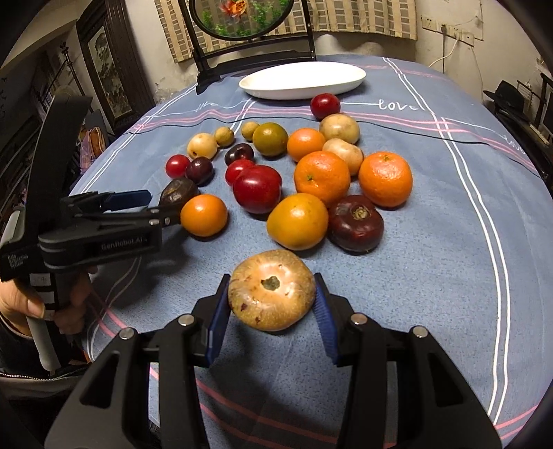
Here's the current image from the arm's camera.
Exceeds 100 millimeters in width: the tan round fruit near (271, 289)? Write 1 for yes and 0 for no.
0
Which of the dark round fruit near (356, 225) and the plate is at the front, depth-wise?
The dark round fruit
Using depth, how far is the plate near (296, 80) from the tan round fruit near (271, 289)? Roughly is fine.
Roughly 460 millimeters
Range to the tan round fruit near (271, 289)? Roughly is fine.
Roughly 101 millimeters
